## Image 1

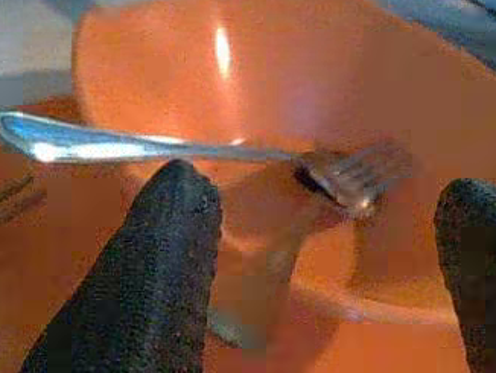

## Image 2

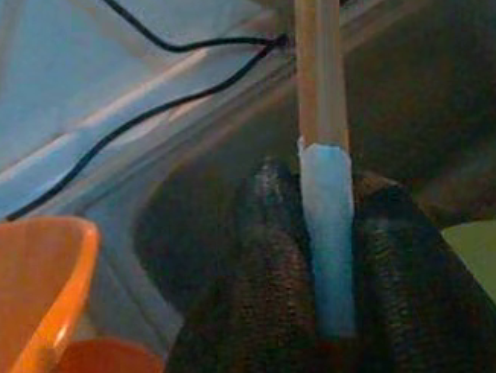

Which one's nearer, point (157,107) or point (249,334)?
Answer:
Point (249,334).
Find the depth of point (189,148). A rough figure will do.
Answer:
46cm.
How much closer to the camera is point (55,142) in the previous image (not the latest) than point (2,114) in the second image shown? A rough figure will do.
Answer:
34cm.
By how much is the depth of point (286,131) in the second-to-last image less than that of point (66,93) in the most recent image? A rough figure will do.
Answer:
22cm.
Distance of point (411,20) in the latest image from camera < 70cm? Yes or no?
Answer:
Yes.
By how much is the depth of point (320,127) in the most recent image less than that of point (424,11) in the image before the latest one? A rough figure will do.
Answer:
42cm.
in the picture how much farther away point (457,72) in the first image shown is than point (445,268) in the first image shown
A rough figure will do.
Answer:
19cm.
